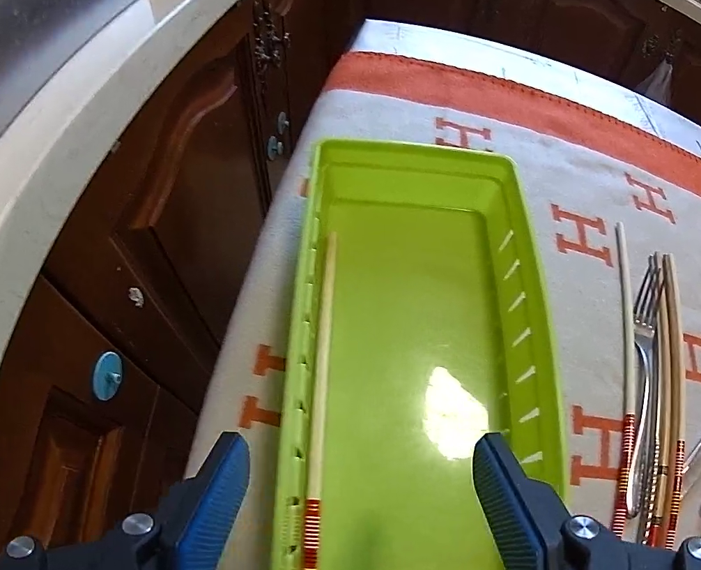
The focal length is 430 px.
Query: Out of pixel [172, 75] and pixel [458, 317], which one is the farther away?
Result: pixel [172, 75]
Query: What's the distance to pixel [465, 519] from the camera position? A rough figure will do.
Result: 7 inches
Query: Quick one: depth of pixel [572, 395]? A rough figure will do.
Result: 8 inches
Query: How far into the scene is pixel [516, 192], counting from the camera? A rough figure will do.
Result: 9 inches
